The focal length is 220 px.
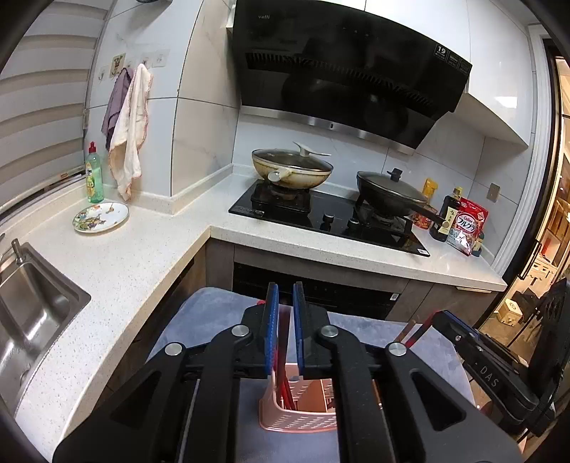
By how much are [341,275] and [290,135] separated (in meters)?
0.727

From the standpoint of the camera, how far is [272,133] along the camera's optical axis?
102.5cm

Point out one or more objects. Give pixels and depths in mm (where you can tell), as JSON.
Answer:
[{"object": "plate", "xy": [100, 217], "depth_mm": 492}, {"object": "white counter", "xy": [135, 256], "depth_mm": 416}, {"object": "pink slotted utensil basket", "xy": [297, 413], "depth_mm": 161}, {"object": "dark red chopstick", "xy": [285, 384], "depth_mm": 203}, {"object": "steel sink", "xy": [32, 313]}, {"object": "blue-grey cloth", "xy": [200, 320], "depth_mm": 386}]

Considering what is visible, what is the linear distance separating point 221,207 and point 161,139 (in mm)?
308

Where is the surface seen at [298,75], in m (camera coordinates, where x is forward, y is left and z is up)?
(0.734, -0.050, 0.637)

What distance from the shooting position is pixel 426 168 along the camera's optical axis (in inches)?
39.35

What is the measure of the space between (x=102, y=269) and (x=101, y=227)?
0.589 ft

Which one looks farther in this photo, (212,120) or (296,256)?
(212,120)

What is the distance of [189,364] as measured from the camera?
2.46 inches

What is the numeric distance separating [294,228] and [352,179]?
1.866 feet

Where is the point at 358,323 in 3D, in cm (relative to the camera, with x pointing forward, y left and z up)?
(46.2, -17.0, -21.5)

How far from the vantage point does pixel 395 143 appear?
0.915 meters

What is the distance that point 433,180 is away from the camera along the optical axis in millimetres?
1020

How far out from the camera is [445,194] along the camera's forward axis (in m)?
1.043

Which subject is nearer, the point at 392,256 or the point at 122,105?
the point at 122,105

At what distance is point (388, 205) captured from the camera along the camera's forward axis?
74.0 centimetres

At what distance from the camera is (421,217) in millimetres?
957

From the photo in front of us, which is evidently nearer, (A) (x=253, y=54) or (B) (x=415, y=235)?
(A) (x=253, y=54)
